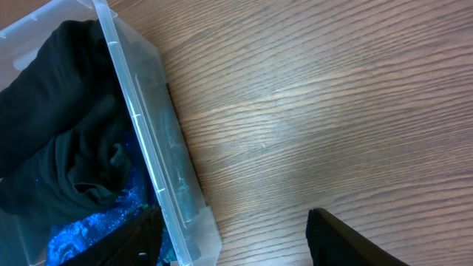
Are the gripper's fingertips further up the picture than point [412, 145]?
no
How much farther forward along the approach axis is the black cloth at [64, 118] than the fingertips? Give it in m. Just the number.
0.171
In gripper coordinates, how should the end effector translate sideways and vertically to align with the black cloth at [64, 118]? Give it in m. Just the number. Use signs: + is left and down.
(0.188, 0.024)
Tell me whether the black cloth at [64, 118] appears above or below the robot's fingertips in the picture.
above
